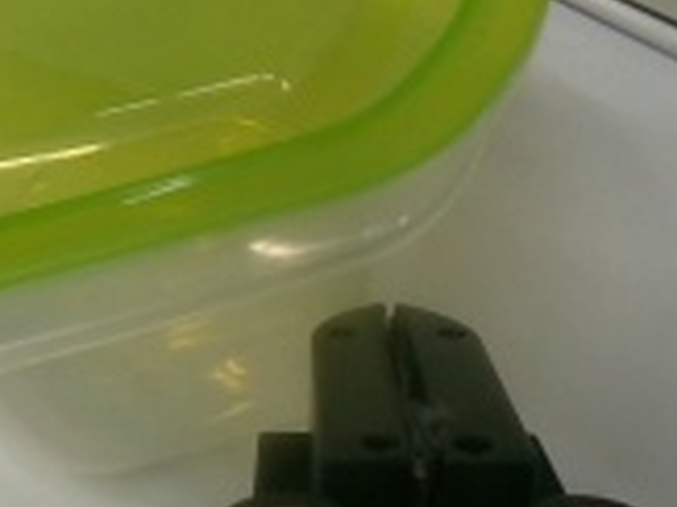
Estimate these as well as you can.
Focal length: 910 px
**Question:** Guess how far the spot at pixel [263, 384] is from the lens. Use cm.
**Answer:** 12.5

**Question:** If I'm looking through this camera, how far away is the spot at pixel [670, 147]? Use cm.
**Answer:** 16.4

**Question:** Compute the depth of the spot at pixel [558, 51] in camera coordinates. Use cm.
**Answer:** 18.0

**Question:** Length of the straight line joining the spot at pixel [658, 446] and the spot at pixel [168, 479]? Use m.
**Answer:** 0.070

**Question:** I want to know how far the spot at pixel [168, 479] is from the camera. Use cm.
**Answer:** 11.3

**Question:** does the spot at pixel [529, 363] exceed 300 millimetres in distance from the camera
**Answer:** Nope

